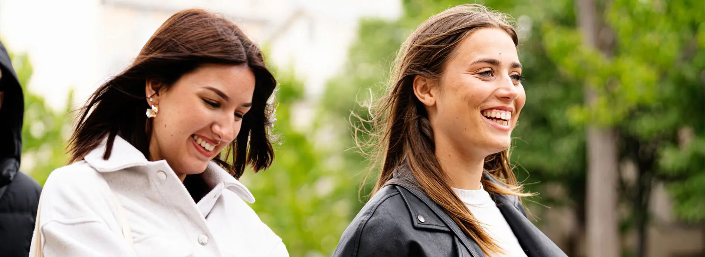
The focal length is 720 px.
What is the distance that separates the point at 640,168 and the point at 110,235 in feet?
57.0

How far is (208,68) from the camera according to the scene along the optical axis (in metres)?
2.29

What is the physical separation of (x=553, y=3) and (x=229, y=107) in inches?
579

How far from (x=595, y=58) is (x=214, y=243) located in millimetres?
10381

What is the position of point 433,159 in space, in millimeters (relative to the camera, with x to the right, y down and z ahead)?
(322, 123, 2844)

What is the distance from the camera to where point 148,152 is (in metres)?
2.38

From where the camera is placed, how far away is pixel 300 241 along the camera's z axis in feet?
46.8

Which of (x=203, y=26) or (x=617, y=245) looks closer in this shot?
(x=203, y=26)

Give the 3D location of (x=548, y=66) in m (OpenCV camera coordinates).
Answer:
(4.74, -1.51, 17.34)

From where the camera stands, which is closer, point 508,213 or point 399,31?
point 508,213

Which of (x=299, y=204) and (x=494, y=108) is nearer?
(x=494, y=108)

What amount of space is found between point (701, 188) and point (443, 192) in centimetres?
1125

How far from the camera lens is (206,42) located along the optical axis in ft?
7.61

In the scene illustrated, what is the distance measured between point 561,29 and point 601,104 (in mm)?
1815

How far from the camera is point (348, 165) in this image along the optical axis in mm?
18547

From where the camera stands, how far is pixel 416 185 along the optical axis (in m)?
2.76

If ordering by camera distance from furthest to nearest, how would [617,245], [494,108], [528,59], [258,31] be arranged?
[258,31] > [528,59] > [617,245] > [494,108]

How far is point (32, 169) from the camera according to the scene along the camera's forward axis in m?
14.2

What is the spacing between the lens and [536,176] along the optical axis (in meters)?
17.8

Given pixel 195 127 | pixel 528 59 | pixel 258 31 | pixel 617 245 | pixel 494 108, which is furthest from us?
pixel 258 31

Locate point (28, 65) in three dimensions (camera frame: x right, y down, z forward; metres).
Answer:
(-6.09, -1.18, 13.45)

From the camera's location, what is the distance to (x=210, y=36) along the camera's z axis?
7.69 feet

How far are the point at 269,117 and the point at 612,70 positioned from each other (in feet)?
33.0
